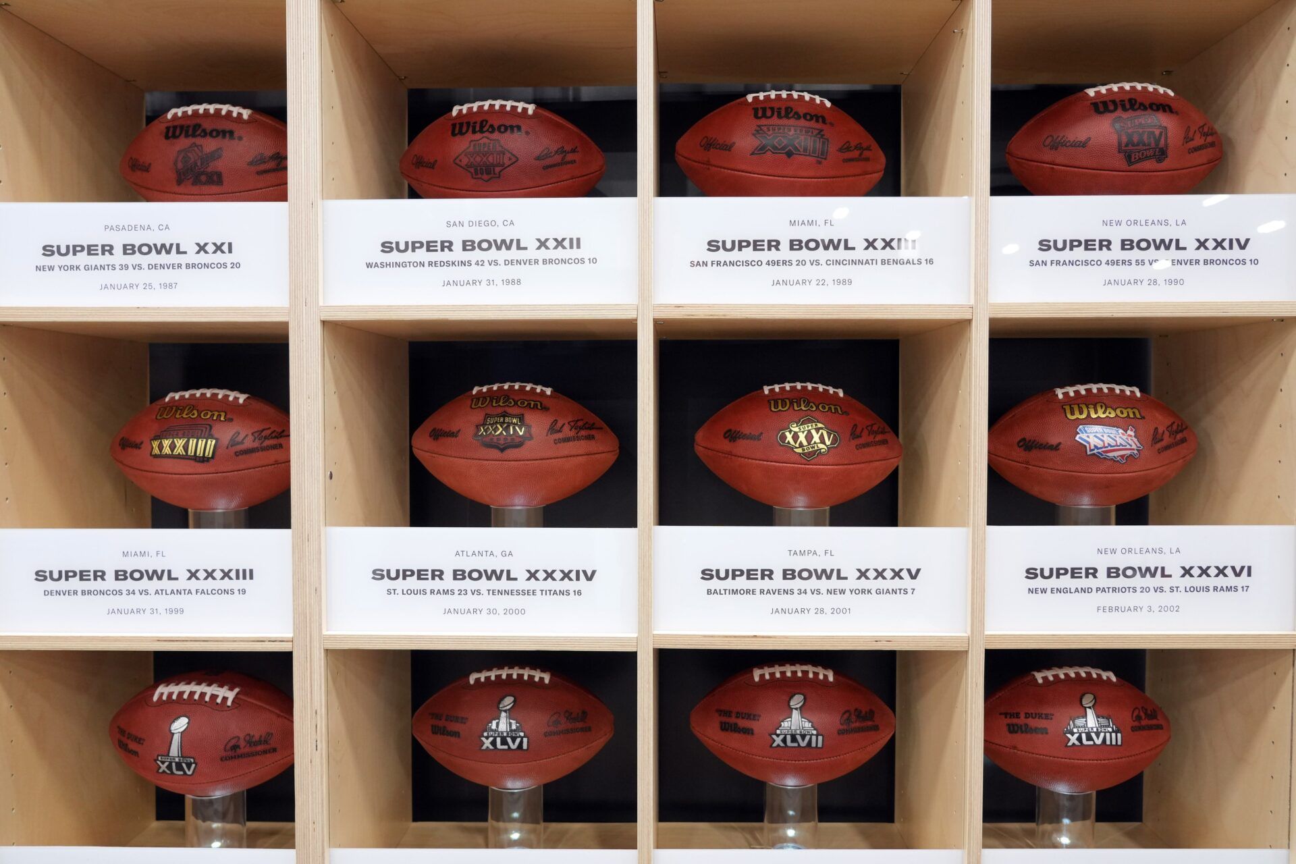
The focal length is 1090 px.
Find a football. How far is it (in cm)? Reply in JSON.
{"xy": [1116, 145], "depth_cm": 142.1}
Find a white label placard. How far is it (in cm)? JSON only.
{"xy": [811, 250], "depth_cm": 137.6}
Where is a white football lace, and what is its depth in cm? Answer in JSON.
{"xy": [1097, 390], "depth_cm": 144.4}
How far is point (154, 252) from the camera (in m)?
1.40
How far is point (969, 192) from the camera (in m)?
1.39
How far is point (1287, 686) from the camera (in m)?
1.40
